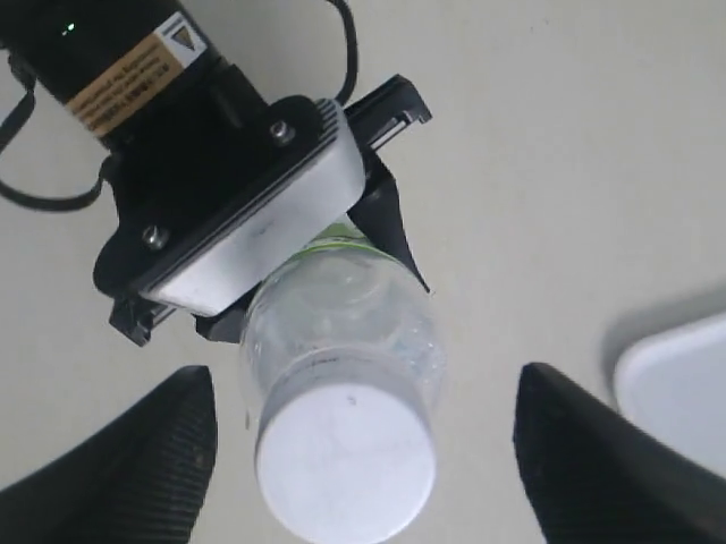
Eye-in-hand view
- Must the jaws be moved left so they line up with the tray at (681, 375)? True or false?
- False.
- Going 43cm along the direction the fingers point: short of the tray at (681, 375) still? True or false?
- False.
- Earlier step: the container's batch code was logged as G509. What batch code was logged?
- The logged batch code was G509.
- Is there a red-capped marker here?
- No, there is no red-capped marker in view.
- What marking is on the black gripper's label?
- The tan label has a dark square with a warning-style triangle on it.
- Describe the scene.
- A black robotic gripper with a silver-grey panel and cables holds a clear container with a round white end above a plain, light surface. Part of a white object with rounded corners shows at the right edge. Two blurry dark shapes, likely the fingers of the gripper carrying the camera, poke in from the bottom corners.
